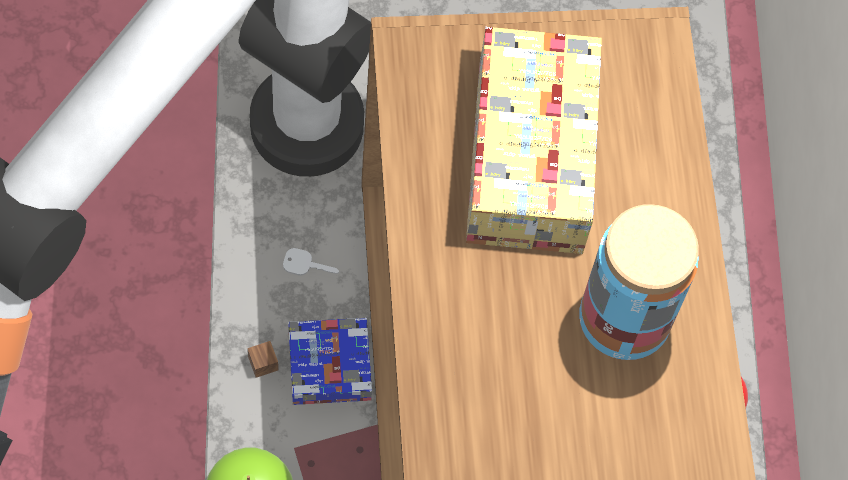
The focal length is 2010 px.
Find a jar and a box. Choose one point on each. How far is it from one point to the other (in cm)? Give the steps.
Jar: at (639, 281), depth ≈ 148.8 cm
Box: at (535, 141), depth ≈ 162.4 cm
Difference across the image ≈ 13.0 cm
Depth difference = 162.4 − 148.8 = 13.6 cm
Straight-line distance = √(difference across the image² + depth difference²) = √(13.0² + 13.6²) = 18.8 cm
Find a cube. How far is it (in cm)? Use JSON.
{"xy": [263, 359], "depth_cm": 192.5}
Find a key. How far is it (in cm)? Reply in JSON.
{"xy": [303, 263], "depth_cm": 199.0}
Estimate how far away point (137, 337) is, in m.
2.61
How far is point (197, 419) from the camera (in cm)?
256.6
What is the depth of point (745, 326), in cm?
199.2
